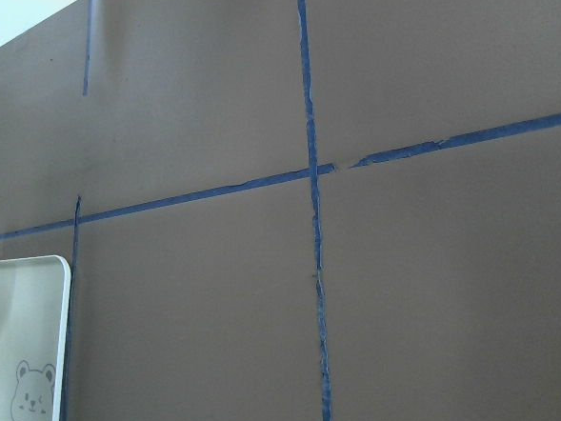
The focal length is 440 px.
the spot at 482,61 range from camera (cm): 39
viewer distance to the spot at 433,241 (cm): 39
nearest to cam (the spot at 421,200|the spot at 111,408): spot at 421,200
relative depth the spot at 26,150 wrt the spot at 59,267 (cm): 11
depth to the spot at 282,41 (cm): 51
